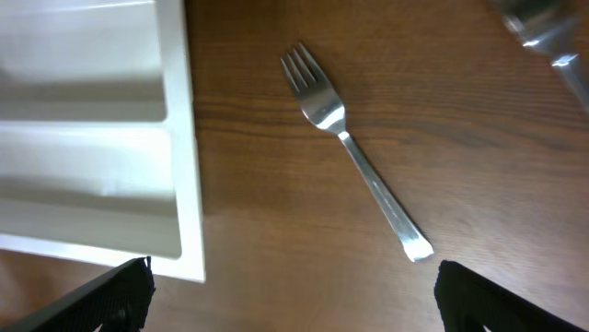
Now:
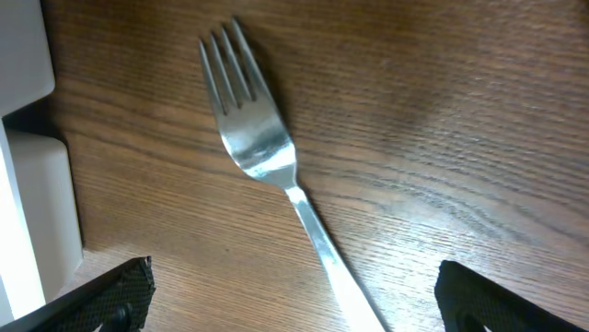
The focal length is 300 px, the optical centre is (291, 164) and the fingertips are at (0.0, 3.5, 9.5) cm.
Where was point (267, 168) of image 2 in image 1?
[329, 122]
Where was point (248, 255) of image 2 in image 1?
[318, 196]
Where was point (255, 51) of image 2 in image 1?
[314, 57]
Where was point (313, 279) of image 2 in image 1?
[366, 205]
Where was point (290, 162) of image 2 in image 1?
[342, 118]
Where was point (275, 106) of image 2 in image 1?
[329, 85]
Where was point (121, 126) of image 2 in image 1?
[232, 118]
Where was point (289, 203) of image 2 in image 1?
[343, 148]
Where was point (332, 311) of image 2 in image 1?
[385, 230]
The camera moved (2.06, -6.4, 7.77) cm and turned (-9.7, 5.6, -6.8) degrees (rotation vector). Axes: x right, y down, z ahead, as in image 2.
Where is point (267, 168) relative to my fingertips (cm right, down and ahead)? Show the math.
Same point in image 1: (329, 122)
Lens distortion: small
Without the rotation = (329, 122) rotated by (9.7, -5.6, 6.8) degrees = (308, 72)
Parallax in y = 72 - 168 = -96 px
Pixels from centre = 72 - 164 = -92 px
Depth = (focal length × move down - pixels from centre × move ahead) / parallax = (300 × (-6.4) - (-92) × 7.77) / (-96) = (-1920 - (-714.84)) / (-96) = -1205.16 / (-96) = 12.6 cm
Right of the camera = (x - centre x) × depth / focal length = (267 - 291) × 12.6 / 300 = -1.0 cm
Down from the camera = (y - centre y) × depth / focal length = (168 - 164) × 12.6 / 300 = 0.2 cm
Offset = (right, down, depth) - fingertips = (-1.0, 0.2, 12.6) - (0.0, 3.5, 9.5) = (-1.0, -3.3, 3.1) cm
Would the fingertips close on that exact spot? no
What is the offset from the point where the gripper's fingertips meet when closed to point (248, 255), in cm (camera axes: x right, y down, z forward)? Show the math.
Same point in image 1: (318, 196)
Lens distortion: small
Without the rotation = (318, 196) rotated by (9.7, -5.6, 6.8) degrees = (288, 146)
Parallax in y = 146 - 255 = -109 px
Pixels from centre = 146 - 164 = -18 px
Depth = (focal length × move down - pixels from centre × move ahead) / parallax = (300 × (-6.4) - (-18) × 7.77) / (-109) = (-1920 - (-139.86)) / (-109) = -1780.14 / (-109) = 16.3 cm
Right of the camera = (x - centre x) × depth / focal length = (248 - 291) × 16.3 / 300 = -2.3 cm
Down from the camera = (y - centre y) × depth / focal length = (255 - 164) × 16.3 / 300 = 4.9 cm
Offset = (right, down, depth) - fingertips = (-2.3, 4.9, 16.3) - (0.0, 3.5, 9.5) = (-2.3, 1.4, 6.8) cm
Would the fingertips close on that exact spot? no
